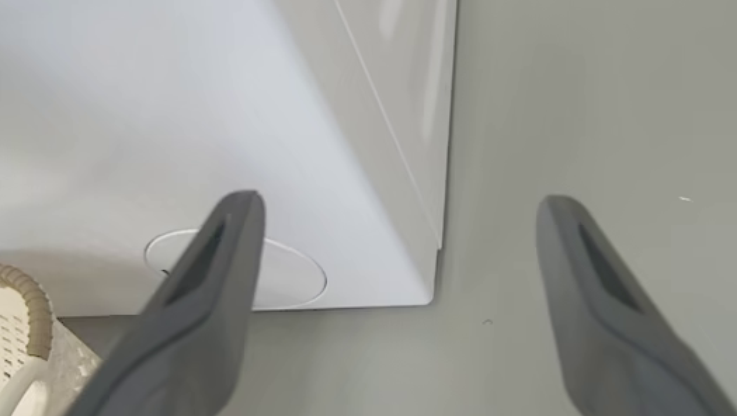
### Depth of the surface at 664,34 from the viewer? Roughly is fine.
49 centimetres

### Could you estimate how far the surface at 653,245 is from the camera? Roughly is fine.
41 centimetres

### How far is it from the surface at 214,31 over to the surface at 704,307? Roughly is fine.
30 centimetres

### What is the depth value of the surface at 214,31? Roughly is fine.
24 centimetres

### distance from the surface at 653,245 to the surface at 416,288? Roughly is fine.
14 centimetres

### What's the camera depth reading for the surface at 704,307? Roughly is fine.
39 centimetres

